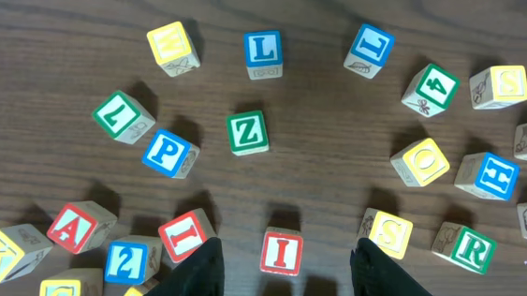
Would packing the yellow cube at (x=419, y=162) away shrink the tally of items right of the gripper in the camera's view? Yes
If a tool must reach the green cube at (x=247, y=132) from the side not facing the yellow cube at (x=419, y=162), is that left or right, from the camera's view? Left
